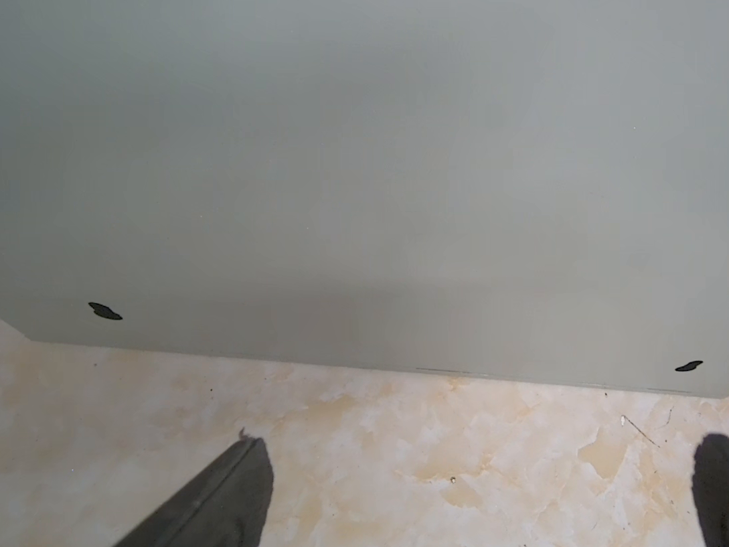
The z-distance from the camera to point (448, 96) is 128 millimetres.
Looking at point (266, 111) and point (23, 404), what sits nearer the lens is point (266, 111).
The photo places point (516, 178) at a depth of 153 millimetres.
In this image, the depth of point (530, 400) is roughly 348 millimetres.
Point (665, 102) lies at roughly 113 millimetres from the camera.
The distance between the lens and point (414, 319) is 272 millimetres.
